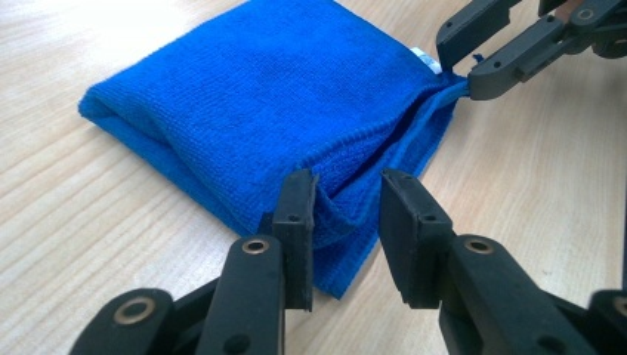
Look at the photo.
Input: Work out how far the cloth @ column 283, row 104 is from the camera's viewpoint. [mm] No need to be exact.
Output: 150
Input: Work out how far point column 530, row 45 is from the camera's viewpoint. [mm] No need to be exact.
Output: 136
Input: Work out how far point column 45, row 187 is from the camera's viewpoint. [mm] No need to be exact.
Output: 137
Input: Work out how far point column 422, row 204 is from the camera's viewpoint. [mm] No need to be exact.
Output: 79
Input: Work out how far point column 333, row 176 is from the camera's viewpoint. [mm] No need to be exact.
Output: 123
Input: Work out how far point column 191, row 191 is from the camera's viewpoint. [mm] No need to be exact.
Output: 140
